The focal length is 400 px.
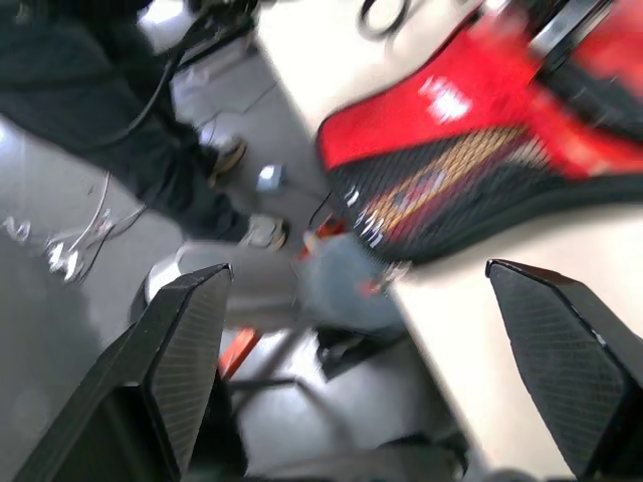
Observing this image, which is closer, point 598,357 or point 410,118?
point 598,357

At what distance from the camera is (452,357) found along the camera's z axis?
0.656 ft

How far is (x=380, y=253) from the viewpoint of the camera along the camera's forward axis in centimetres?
21.5

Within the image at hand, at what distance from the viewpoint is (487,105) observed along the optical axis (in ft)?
0.726

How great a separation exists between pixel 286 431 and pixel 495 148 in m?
0.863

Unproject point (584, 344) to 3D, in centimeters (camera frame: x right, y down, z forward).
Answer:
(4.6, 1.8, 6.8)

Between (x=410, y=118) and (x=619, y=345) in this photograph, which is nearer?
(x=619, y=345)

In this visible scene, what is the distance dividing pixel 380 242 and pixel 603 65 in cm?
15.4

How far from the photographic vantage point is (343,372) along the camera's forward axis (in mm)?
881

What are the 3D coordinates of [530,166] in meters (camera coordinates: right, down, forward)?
(0.111, -0.038, 0.202)

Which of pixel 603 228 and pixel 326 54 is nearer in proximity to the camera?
pixel 603 228

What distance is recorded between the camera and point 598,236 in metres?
0.204

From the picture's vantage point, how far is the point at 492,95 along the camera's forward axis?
0.728 feet

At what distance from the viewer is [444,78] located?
0.239 metres

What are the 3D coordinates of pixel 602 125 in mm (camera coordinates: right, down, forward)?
(147, -59, 200)

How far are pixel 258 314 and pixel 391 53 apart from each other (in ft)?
0.845

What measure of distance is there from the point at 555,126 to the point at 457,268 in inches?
3.55

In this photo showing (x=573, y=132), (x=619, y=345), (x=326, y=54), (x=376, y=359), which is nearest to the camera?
(x=619, y=345)

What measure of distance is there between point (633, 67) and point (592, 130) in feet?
0.144

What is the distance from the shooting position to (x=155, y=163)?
0.827 m

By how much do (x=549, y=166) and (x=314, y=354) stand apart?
31.76 inches

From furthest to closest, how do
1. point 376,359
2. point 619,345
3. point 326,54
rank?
point 376,359, point 326,54, point 619,345

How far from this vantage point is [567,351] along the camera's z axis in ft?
0.238
